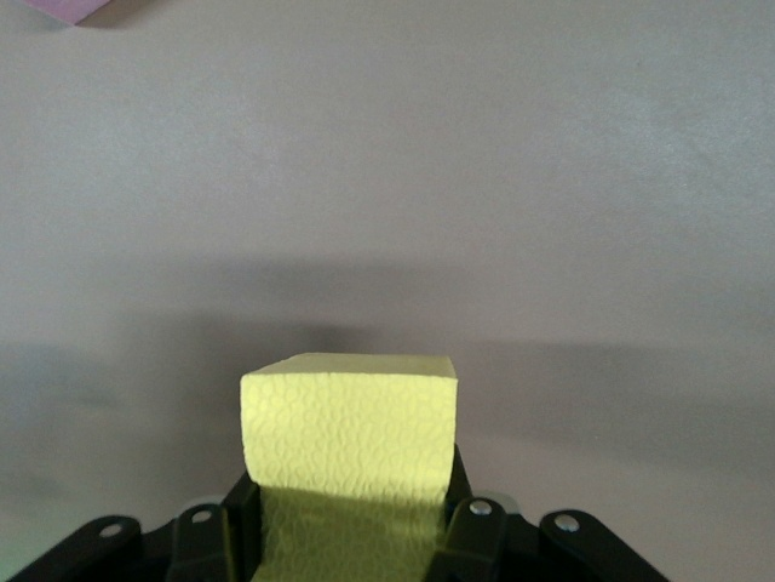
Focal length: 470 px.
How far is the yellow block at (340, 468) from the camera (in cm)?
12.4
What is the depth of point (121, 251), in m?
0.336
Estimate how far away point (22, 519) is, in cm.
40.7
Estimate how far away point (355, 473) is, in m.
0.120
